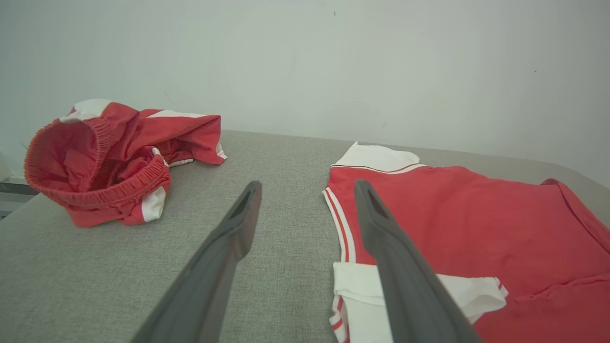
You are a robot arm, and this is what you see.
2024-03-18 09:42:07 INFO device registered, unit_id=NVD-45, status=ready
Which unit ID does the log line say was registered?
The log line gives the unit ID as NVD-45.
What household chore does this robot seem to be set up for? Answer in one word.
Folding
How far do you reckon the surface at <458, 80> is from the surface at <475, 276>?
574 mm.
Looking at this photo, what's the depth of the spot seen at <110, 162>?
231 mm.
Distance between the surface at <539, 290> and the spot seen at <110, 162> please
448 mm.
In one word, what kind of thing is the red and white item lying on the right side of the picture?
Clothing
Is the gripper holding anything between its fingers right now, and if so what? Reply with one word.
Nothing
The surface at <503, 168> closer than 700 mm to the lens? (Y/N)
Y.
